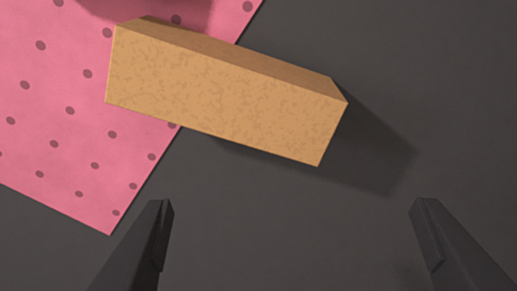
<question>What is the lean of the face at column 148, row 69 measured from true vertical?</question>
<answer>90°</answer>
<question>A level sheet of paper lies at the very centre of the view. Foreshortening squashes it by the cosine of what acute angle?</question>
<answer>26°</answer>
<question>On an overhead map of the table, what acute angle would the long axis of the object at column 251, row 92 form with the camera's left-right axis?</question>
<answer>19°</answer>
